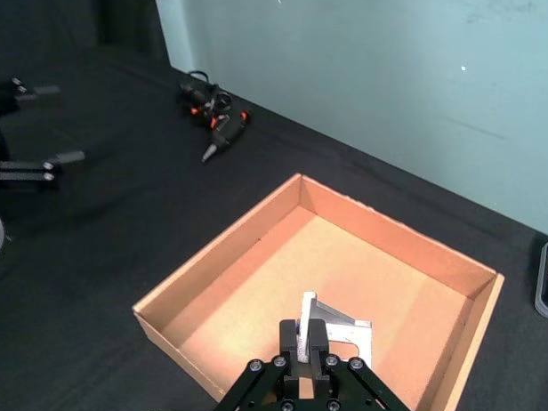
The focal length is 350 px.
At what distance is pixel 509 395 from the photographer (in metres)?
0.246

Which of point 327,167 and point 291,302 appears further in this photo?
point 327,167

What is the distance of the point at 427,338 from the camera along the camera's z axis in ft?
0.897

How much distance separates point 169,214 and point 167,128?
172mm

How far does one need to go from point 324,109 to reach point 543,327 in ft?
2.059

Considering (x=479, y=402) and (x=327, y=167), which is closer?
(x=479, y=402)

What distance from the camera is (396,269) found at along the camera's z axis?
32.2 cm

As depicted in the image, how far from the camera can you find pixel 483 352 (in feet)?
0.879

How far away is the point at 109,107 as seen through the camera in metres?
0.524

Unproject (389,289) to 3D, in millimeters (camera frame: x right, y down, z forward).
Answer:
(101, 74, 306)

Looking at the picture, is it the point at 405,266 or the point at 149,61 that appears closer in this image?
the point at 405,266

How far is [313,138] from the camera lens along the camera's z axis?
18.78 inches

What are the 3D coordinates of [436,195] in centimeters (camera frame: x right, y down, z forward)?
(18.6, -1.2, 40.0)

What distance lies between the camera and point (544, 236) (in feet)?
1.181

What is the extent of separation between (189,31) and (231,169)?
74.9 cm

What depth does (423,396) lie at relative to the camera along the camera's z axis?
240 millimetres

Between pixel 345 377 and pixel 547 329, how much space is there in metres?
0.259
